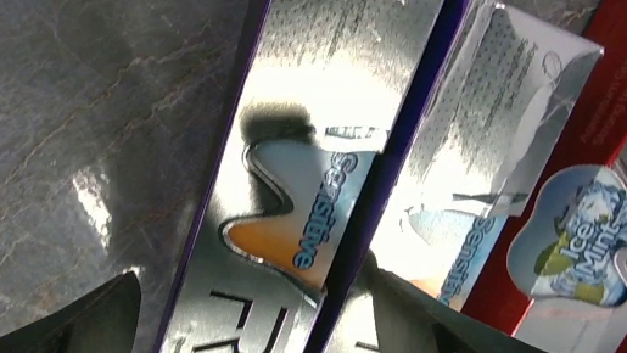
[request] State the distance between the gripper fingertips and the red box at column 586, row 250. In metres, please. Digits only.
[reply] 0.115
